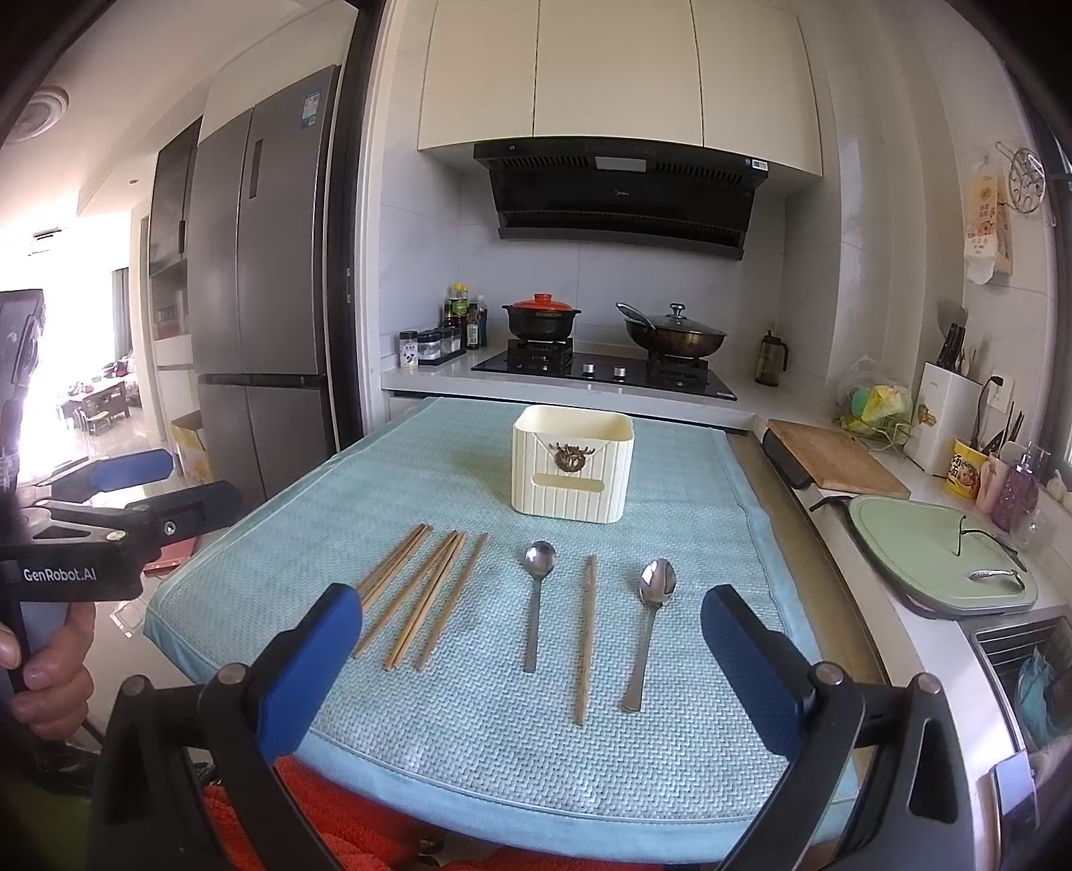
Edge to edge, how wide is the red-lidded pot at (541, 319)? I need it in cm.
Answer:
20.8cm
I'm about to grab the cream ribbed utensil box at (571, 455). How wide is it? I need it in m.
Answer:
0.158m
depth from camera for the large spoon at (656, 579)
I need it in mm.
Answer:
434mm
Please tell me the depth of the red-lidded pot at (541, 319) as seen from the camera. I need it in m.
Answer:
1.206m
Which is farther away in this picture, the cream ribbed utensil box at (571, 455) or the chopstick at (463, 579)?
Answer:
the cream ribbed utensil box
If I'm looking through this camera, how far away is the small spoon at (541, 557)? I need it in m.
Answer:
0.472m
